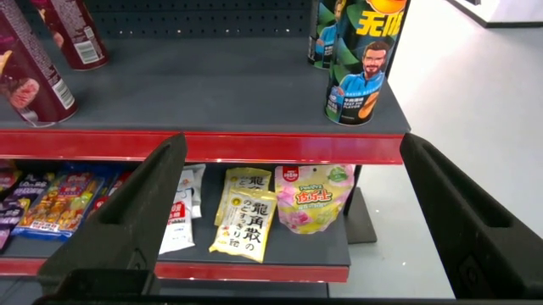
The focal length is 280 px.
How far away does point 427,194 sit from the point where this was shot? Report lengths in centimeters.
about 10.3 cm
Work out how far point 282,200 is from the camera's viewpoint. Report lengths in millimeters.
about 661 mm
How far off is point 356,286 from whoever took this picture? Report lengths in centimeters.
about 119.7 cm
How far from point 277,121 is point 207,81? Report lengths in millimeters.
about 151 mm
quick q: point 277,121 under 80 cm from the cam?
yes
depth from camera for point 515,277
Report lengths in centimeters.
about 6.3 cm
